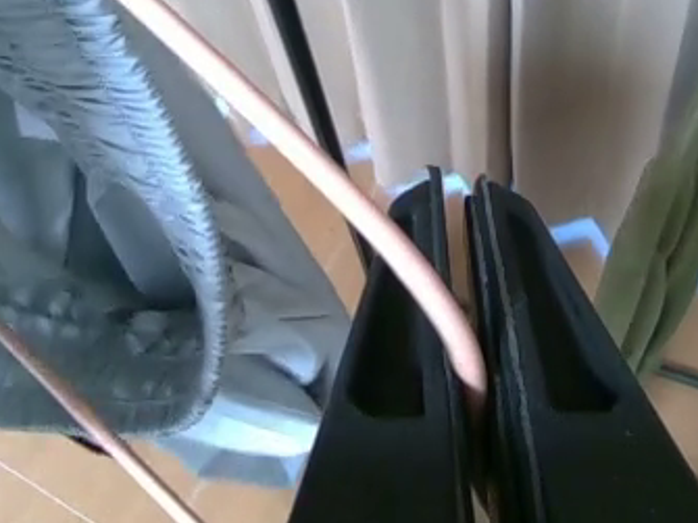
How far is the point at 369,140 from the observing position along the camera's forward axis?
1.03 meters

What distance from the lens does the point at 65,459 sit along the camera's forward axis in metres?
1.21

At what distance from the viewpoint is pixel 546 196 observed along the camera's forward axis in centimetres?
105.1

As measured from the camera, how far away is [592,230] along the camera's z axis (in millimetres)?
1105

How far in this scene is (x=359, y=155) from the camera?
1.09 meters

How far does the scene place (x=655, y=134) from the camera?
0.83m

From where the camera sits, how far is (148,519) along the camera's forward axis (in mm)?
1128

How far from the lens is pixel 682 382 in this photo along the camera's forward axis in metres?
1.01

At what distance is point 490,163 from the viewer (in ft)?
3.19
